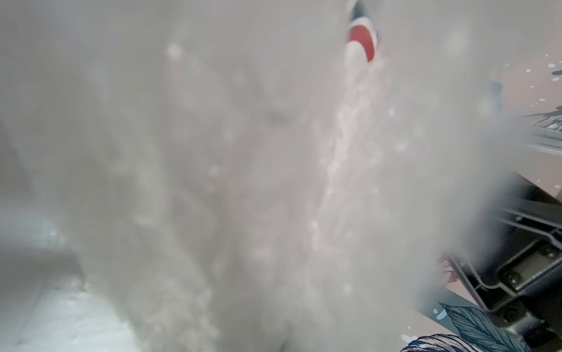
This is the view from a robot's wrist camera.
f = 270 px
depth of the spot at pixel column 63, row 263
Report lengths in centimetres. 7.3 centimeters
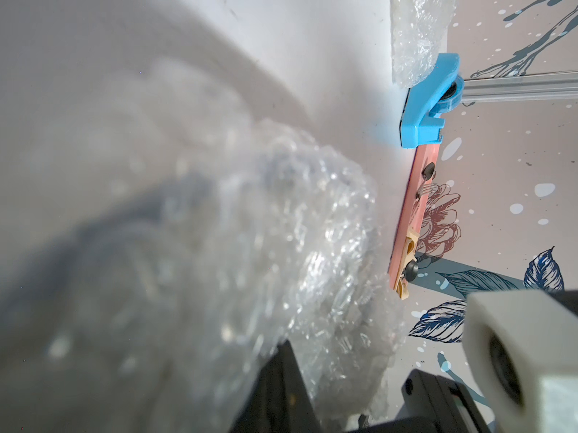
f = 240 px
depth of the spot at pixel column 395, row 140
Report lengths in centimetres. 29.1 centimeters
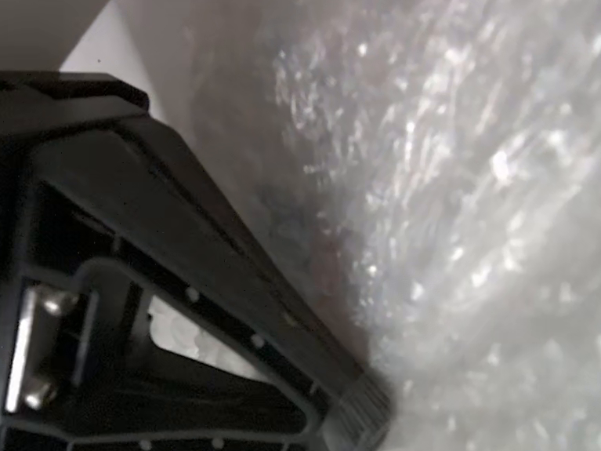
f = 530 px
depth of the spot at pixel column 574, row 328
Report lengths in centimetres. 7.5 centimeters
